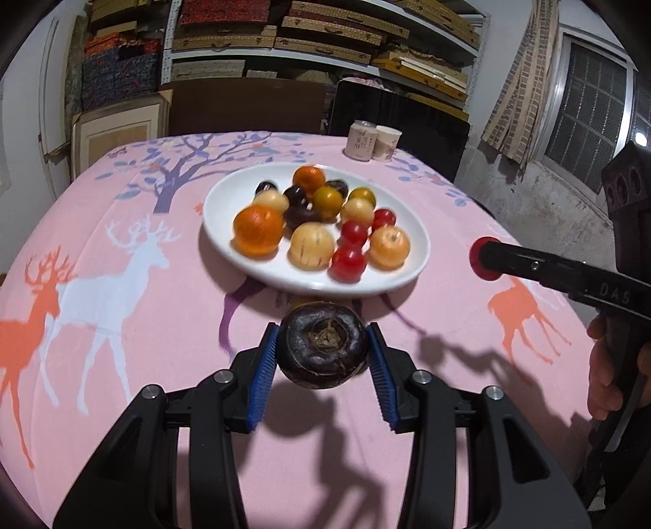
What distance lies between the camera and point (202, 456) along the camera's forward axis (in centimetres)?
4.3

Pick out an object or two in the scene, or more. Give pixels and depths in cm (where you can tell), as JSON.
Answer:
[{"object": "dark purple round fruit", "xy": [322, 354], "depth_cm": 10.3}, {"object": "white oval plate", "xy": [222, 228]}]

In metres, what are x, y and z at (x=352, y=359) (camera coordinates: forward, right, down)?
(0.104, 0.014, 0.040)

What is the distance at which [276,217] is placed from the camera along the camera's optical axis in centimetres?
22.1

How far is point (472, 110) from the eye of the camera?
133.0 cm

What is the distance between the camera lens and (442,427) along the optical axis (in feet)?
0.17

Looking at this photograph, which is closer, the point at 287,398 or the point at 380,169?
the point at 287,398

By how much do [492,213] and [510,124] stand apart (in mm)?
626

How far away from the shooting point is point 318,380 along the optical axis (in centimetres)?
9.8

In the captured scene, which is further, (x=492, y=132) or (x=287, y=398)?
(x=492, y=132)

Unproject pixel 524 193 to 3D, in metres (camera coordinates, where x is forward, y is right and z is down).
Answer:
(1.107, 1.244, -0.460)

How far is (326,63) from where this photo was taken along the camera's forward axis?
101.7 centimetres

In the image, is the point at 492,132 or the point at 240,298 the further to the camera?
the point at 492,132

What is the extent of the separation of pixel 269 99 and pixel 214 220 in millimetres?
1194

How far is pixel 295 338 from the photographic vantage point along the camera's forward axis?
105 mm

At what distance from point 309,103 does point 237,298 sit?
130.5cm

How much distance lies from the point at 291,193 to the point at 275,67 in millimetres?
1266

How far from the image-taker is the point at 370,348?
4.23 inches
